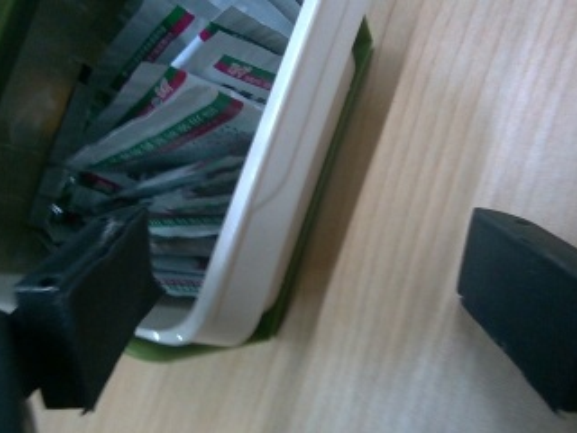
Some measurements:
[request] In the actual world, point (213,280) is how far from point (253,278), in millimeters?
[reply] 13 mm
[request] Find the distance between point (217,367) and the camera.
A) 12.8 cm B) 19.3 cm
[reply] B
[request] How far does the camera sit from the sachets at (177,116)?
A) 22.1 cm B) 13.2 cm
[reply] B
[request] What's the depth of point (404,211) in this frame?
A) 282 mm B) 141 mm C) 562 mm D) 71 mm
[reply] B
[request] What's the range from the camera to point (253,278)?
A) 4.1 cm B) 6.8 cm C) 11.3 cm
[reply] C
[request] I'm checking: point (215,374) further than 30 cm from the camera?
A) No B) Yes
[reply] A
